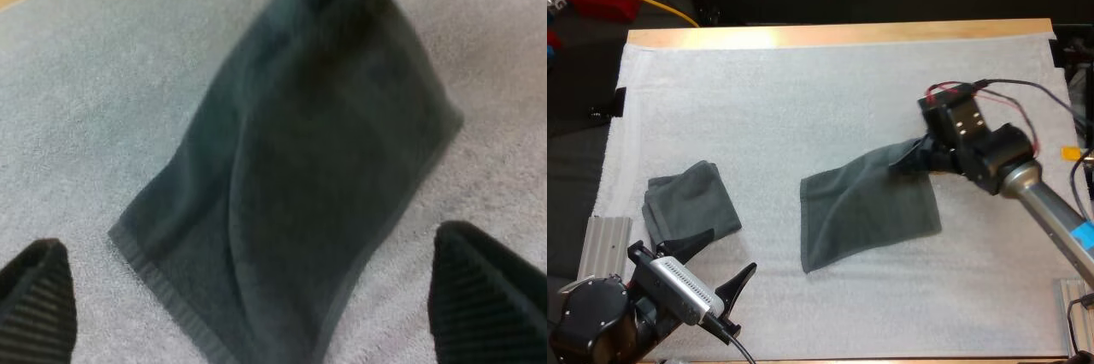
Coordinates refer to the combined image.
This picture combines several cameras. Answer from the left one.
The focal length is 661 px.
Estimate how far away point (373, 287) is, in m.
0.445
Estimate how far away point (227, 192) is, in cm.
49.5
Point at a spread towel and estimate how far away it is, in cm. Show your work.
Pixel: (315, 147)
Opposite edges: (200, 104), (390, 231)
Size in the image = √((390 - 200)² + (231 - 104)²) = 229 px
Physical size ≈ 18.4 cm
Distance from the camera = focal length × physical size / size in the image = 661 × 18.4 / 229 = 53.1 cm
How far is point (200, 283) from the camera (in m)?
0.453
